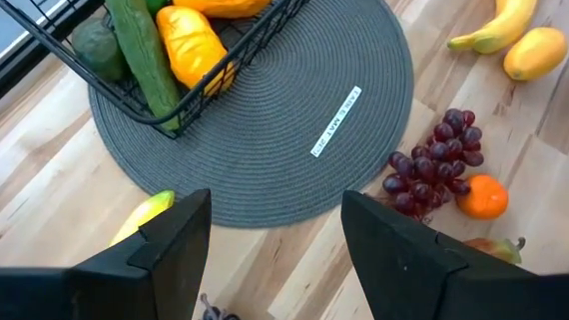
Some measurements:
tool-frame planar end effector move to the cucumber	Left: 12.3 cm, then up: 4.8 cm.
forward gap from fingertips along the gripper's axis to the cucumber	24.1 cm.
